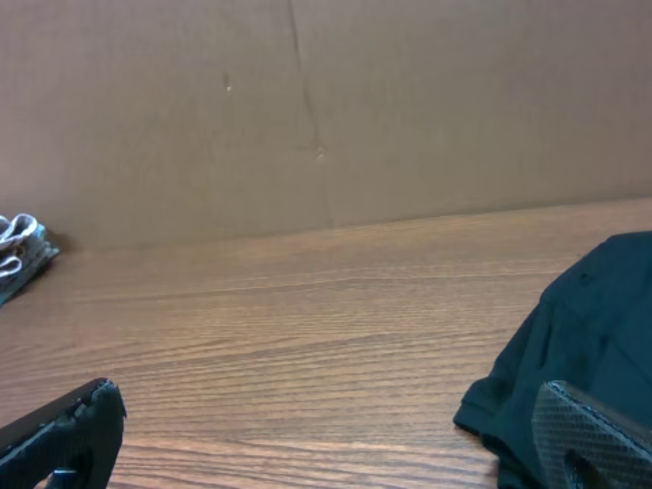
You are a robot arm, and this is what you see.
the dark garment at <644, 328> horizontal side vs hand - Right.
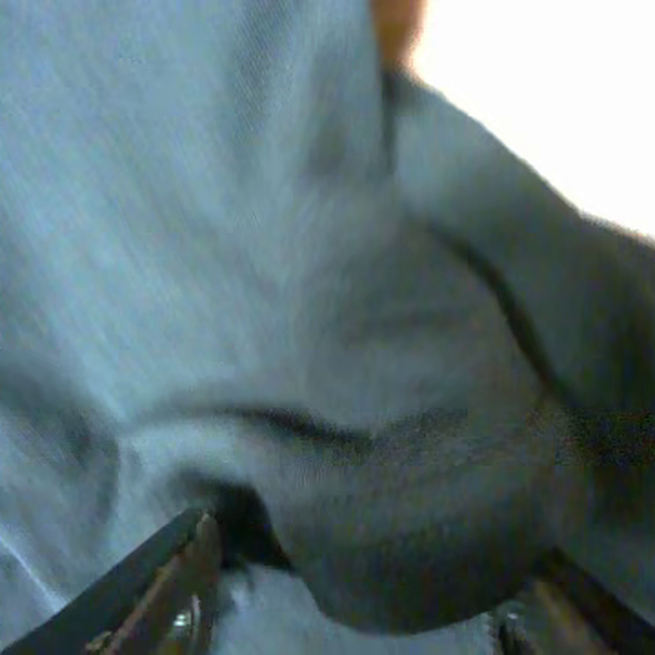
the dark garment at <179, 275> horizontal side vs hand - Left.
